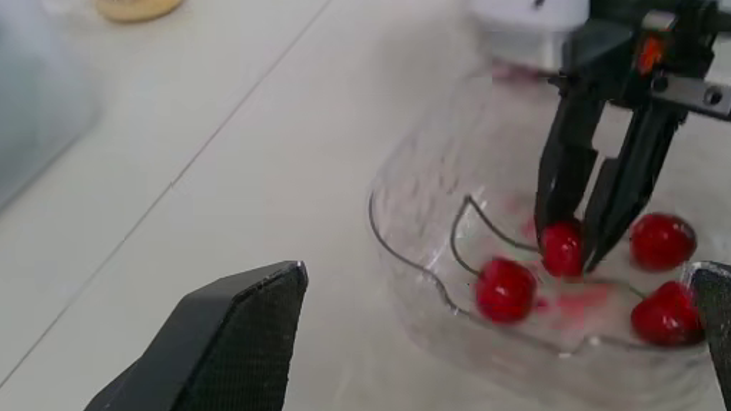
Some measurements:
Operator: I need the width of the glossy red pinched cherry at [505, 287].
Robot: 3 centimetres
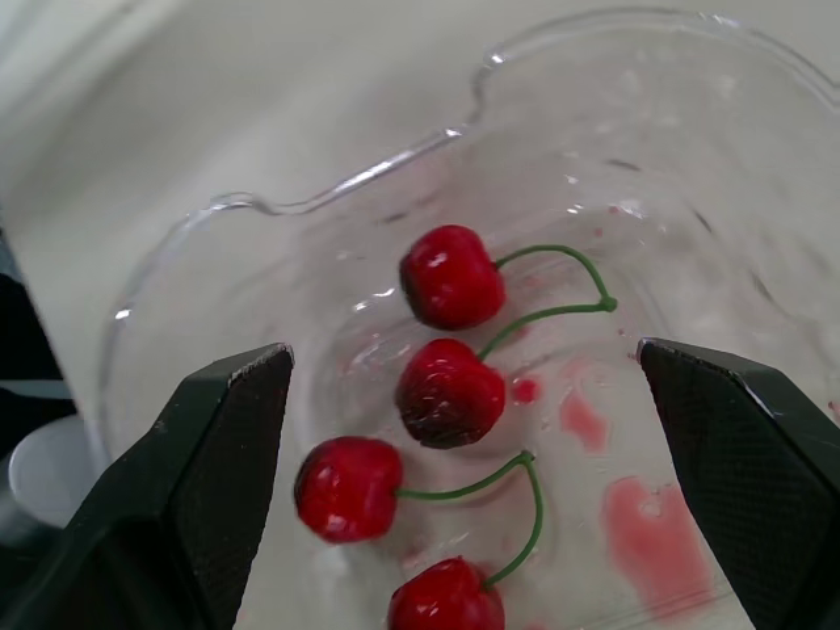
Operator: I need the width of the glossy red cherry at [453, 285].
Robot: 3 centimetres
